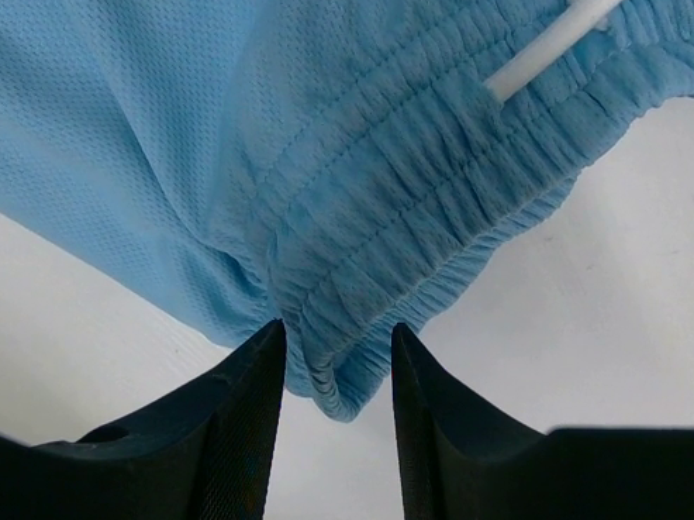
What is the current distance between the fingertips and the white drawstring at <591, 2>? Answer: 100mm.
